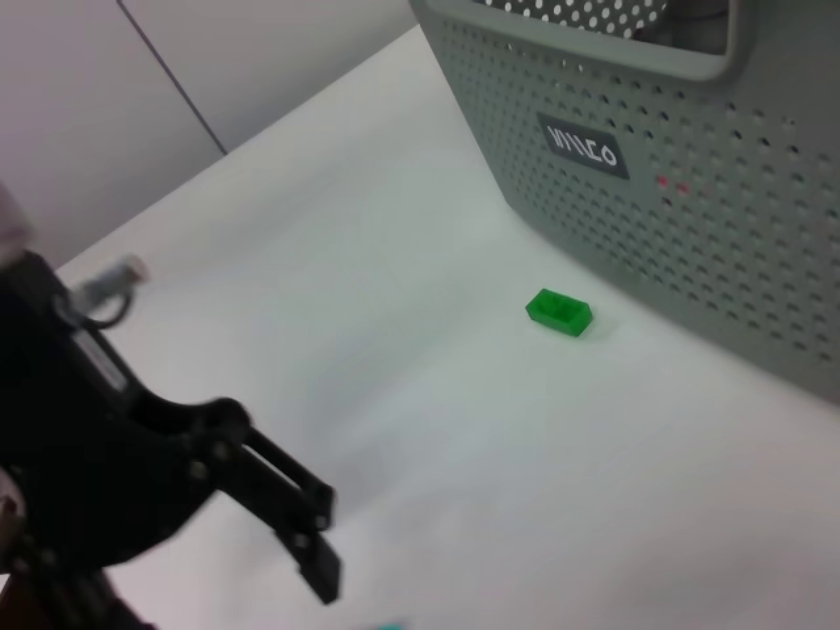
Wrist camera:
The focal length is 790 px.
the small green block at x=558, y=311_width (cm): 2
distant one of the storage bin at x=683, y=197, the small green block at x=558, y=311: small green block
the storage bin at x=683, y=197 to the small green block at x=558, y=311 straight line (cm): 12
